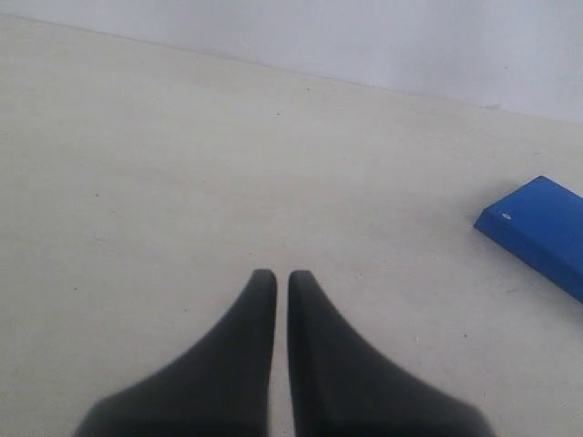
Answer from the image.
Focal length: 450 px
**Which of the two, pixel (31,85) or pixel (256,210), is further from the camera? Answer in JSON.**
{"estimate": "pixel (31,85)"}

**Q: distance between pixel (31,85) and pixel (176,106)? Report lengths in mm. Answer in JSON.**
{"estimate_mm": 150}

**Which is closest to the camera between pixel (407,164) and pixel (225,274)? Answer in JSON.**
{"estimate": "pixel (225,274)"}

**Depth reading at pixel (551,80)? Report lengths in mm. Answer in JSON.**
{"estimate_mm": 640}

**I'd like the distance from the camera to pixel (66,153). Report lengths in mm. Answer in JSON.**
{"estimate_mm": 402}

